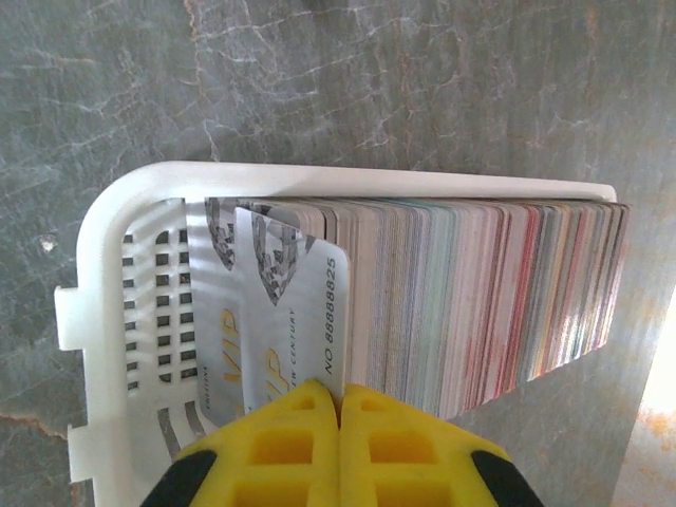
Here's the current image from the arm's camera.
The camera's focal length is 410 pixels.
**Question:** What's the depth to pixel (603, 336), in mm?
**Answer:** 238 mm

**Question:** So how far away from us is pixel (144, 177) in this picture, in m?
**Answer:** 0.097 m

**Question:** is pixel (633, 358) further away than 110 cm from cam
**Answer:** no

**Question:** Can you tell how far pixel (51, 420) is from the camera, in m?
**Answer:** 0.129 m

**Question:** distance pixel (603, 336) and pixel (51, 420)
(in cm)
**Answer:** 26.7 cm

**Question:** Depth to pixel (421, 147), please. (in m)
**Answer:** 0.195 m

